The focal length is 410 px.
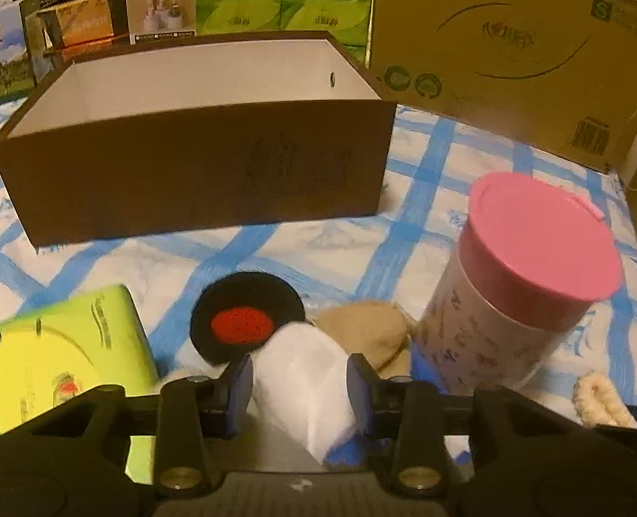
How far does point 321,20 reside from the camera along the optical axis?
0.532 metres

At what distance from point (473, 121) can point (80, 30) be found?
0.698 meters

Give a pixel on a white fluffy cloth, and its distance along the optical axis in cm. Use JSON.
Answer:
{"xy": [306, 391], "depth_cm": 17.0}

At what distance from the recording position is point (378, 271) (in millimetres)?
335

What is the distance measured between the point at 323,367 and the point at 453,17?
0.506 metres

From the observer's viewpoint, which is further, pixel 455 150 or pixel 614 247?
pixel 455 150

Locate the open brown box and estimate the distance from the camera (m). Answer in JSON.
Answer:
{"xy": [198, 162], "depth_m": 0.306}

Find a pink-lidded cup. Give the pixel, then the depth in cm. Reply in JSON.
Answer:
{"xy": [524, 288], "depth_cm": 16.1}

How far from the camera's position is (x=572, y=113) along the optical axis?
47.2 centimetres

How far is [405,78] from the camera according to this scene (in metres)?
0.559

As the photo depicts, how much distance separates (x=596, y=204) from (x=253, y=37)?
48.9 centimetres

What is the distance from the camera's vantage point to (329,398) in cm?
16.8

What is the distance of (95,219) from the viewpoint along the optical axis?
32.0cm

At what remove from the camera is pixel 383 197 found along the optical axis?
16.18 inches

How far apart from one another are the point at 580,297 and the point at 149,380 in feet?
0.652

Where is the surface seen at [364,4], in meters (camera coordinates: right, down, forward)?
(0.071, -0.372, 0.512)

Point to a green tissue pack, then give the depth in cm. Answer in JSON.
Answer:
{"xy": [60, 347], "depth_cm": 16.6}

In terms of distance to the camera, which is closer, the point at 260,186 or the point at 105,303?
the point at 105,303

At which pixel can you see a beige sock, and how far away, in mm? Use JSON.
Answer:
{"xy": [369, 334], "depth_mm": 217}

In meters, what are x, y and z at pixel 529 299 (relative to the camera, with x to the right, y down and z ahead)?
(0.093, 0.018, 0.163)

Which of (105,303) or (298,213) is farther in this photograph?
(298,213)

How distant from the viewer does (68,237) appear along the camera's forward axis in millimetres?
325

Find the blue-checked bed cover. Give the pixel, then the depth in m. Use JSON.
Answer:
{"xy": [421, 243], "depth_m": 0.363}
